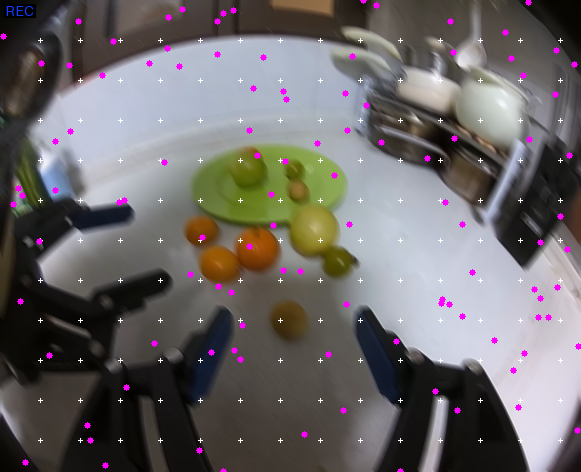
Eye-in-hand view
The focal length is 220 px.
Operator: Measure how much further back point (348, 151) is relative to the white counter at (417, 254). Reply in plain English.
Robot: By about 19.9 cm.
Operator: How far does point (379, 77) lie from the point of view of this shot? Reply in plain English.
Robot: 43.5 cm.
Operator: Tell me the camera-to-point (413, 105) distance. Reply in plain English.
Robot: The camera is 33.6 cm from point (413, 105).
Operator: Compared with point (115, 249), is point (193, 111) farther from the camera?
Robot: yes
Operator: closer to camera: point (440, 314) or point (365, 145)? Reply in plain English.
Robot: The closer one is point (440, 314).
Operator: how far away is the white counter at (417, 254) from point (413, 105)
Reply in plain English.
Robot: That's roughly 32.9 cm.
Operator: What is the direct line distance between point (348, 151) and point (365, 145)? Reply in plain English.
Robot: Approximately 7.9 cm.
